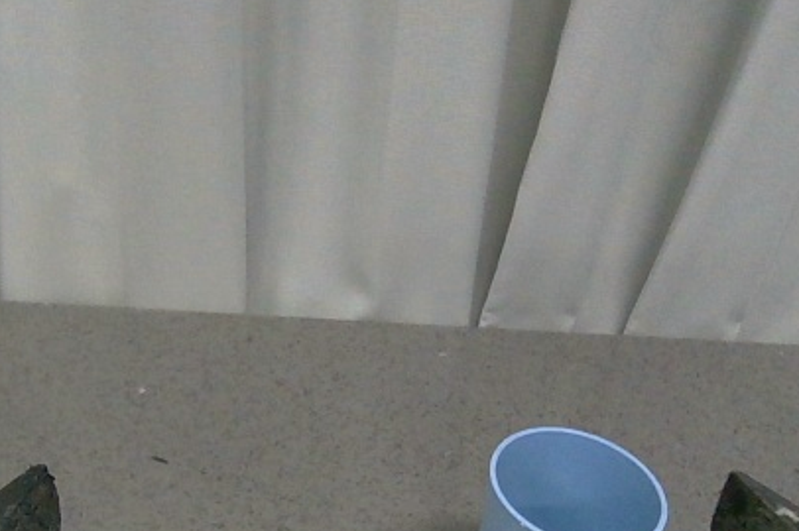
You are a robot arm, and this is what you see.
> fingers to the blue cup at <573, 526> how far
33.7 cm
